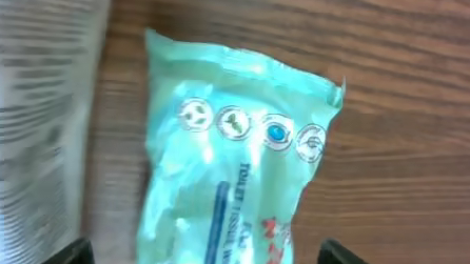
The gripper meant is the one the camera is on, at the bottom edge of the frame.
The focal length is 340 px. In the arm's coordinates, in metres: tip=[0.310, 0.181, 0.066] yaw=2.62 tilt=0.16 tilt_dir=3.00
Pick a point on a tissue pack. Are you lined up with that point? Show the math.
Tissue pack: pixel (228, 198)
Spot straight below the gripper: (187, 187)
Error right in the picture ≈ 0.016 m
Error up in the picture ≈ -0.005 m
Picture right, in the arm's axes = (cos(yaw), sin(yaw)) = (cos(2.62), sin(2.62)) = (-0.867, 0.498)
Picture up, in the arm's axes = (-sin(yaw), cos(yaw)) = (-0.498, -0.867)
Move = error right × picture right + error up × picture up = 0.016 × (-0.867, 0.498) + (-0.005) × (-0.498, -0.867) = (-0.011, 0.012) m
Target = tip + move = (0.310, 0.181) + (-0.011, 0.012) = (0.299, 0.193) m
Length of the move = √((-0.011)² + 0.012²) = 0.016 m
Lined up (within 0.02 m)? 0.016 < 0.02, so yes
